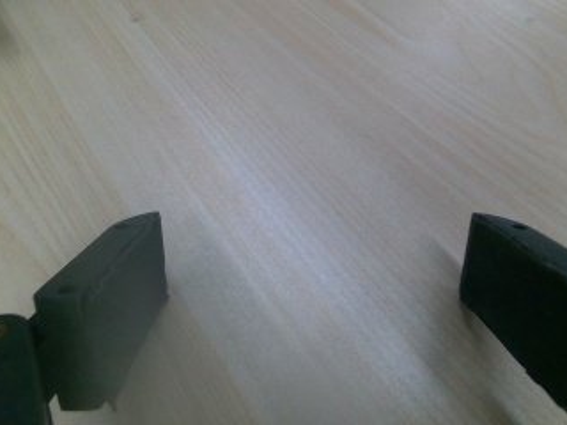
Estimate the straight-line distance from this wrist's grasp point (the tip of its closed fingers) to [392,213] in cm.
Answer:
2.5

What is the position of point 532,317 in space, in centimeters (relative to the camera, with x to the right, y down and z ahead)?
(4.5, 1.9, 7.0)

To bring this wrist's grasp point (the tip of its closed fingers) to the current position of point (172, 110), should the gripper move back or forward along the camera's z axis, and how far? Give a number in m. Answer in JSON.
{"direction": "forward", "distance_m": 0.022}

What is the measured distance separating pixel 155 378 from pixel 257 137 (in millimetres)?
78

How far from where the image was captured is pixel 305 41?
0.151 meters

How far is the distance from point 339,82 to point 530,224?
78mm

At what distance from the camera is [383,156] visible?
0.125 m

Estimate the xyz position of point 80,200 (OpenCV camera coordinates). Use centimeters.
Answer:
(-6.2, -0.4, 11.7)

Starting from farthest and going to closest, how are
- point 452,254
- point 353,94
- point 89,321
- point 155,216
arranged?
point 353,94 > point 452,254 > point 155,216 > point 89,321

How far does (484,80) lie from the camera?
5.56 inches

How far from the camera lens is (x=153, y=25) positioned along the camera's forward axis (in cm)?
15.7

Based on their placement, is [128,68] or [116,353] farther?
[128,68]

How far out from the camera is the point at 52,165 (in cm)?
12.3

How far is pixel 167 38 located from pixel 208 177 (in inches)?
2.81

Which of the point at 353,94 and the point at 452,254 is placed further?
the point at 353,94

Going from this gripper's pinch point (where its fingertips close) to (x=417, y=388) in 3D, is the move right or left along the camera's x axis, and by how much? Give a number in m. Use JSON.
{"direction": "right", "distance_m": 0.024}

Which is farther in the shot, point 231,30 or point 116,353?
point 231,30

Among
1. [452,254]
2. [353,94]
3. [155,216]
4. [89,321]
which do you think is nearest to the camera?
[89,321]

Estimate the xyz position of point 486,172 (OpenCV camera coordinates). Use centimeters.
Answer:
(6.4, -1.3, 12.1)

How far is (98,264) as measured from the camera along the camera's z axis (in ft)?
0.216

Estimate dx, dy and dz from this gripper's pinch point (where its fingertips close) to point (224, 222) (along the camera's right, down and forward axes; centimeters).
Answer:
(-2.5, -0.4, 0.1)

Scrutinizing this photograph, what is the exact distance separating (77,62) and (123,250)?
11.2cm

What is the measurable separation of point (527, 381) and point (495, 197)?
2.04 inches

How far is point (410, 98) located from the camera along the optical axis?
13.7 cm

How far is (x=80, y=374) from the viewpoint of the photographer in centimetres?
6.2

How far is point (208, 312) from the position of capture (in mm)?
100

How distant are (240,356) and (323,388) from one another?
21mm
